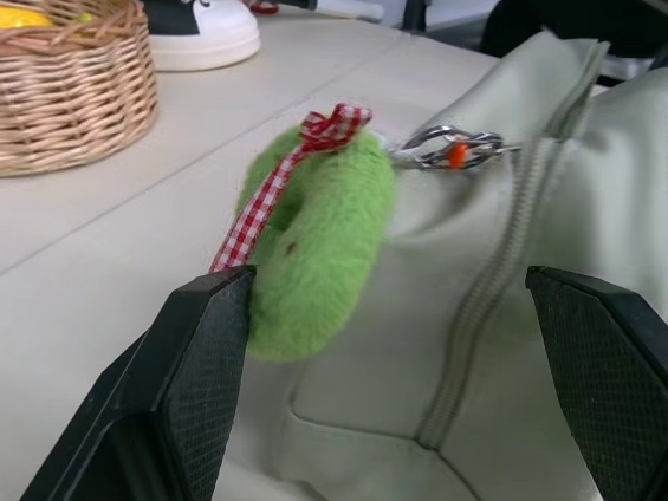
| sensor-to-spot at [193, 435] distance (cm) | 7 |
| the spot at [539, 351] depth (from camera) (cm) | 11 |
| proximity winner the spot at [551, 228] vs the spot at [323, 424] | spot at [551, 228] |
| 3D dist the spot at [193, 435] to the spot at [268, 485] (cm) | 14 |
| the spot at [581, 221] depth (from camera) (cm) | 11 |
